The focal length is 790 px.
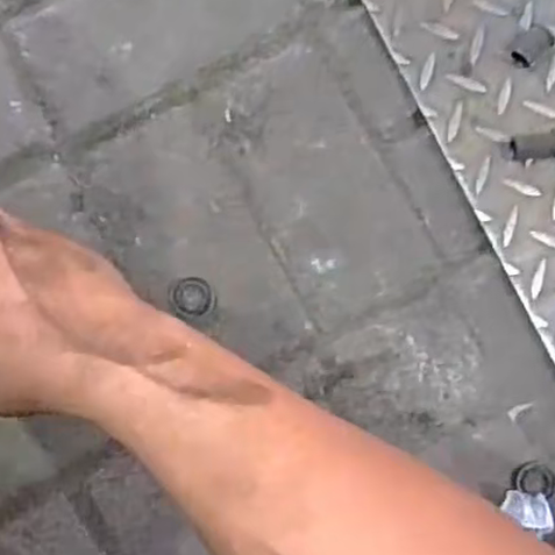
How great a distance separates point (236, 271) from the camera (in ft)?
1.924

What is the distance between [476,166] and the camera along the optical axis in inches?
23.26

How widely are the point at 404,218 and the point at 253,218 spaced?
11.4cm

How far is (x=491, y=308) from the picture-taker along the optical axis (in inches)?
23.64

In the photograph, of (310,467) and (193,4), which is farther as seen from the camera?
(193,4)

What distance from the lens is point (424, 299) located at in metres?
0.605

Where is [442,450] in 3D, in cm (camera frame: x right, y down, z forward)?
(12.5, 13.2, 60.5)

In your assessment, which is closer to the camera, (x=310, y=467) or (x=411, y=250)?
(x=310, y=467)

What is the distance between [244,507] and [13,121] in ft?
1.271

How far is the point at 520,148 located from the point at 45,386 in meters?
0.411

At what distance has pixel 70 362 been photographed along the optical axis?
0.309 meters

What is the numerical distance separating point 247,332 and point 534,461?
9.42 inches

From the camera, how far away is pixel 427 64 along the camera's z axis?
59.0cm

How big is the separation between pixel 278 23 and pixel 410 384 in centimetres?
29.1

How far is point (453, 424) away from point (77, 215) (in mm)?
323

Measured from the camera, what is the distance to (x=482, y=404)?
1.984 feet

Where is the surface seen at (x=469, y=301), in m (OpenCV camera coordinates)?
(0.145, 0.019, 0.603)

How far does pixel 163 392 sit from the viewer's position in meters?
0.302

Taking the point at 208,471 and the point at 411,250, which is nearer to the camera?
the point at 208,471

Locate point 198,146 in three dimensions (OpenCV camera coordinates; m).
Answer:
(-0.060, -0.099, 0.592)

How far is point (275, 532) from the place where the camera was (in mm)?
287
